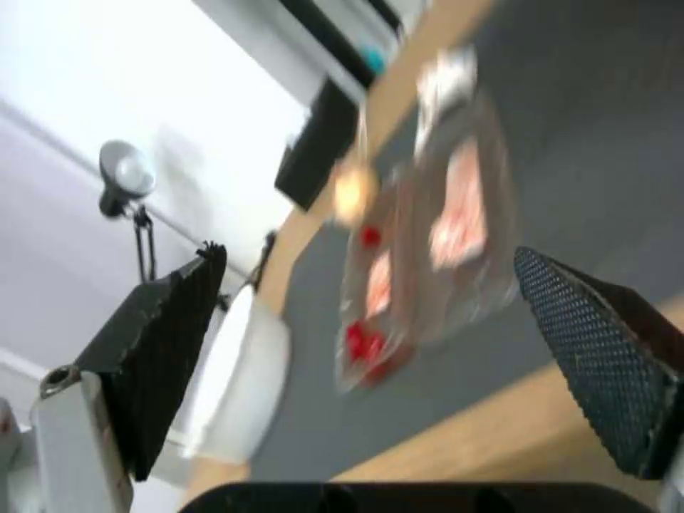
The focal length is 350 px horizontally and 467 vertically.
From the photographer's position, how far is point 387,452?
1.045 feet

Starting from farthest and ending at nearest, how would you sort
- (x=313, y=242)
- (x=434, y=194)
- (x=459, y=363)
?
(x=313, y=242) → (x=434, y=194) → (x=459, y=363)

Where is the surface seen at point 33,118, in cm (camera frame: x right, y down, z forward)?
(-91.9, -29.7, 101.5)

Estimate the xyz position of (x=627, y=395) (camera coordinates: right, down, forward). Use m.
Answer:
(0.063, 0.024, 0.076)

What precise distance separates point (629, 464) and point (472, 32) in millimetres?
596

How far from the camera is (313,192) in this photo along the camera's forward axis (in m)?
0.84

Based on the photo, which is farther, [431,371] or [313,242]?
[313,242]

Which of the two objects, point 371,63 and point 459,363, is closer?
point 459,363

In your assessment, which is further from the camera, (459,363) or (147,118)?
(147,118)

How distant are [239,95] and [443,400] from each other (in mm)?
785

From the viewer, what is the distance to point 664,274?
8.21 inches

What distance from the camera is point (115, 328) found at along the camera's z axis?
82 millimetres

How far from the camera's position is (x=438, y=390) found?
0.991 feet

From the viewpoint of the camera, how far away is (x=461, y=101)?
19.42 inches

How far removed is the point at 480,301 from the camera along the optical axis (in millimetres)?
307

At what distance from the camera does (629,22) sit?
31.2cm

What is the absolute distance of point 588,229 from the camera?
0.843 feet

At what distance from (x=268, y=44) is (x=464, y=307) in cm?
76.3

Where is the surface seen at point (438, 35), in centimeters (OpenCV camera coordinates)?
(18.7, -32.4, 68.5)

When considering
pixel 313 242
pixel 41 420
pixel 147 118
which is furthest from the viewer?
pixel 147 118

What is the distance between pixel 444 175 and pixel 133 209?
797 millimetres

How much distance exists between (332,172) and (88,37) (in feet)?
2.18

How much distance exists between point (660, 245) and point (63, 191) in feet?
4.68
